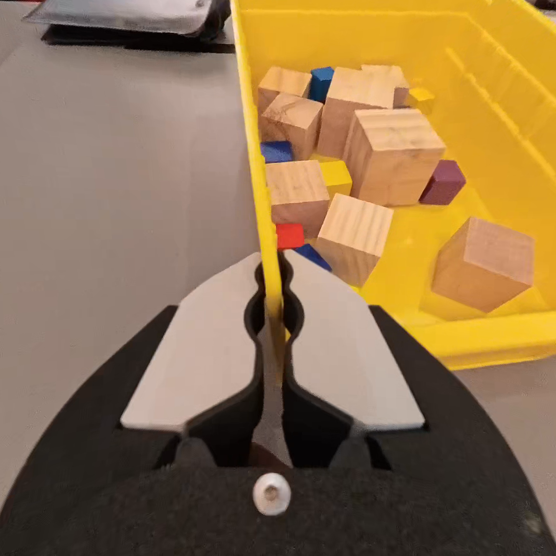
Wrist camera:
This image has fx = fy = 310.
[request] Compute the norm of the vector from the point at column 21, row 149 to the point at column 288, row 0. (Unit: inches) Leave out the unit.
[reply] 10.0
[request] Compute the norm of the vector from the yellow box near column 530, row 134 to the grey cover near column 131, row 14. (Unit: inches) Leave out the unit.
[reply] 16.2
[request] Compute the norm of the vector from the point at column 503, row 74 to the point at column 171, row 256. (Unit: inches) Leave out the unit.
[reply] 11.4
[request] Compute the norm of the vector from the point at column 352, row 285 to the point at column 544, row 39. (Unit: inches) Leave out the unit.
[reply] 8.6
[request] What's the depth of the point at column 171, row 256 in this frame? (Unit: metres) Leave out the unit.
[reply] 0.218
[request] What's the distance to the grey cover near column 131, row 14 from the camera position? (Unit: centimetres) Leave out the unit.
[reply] 34.5
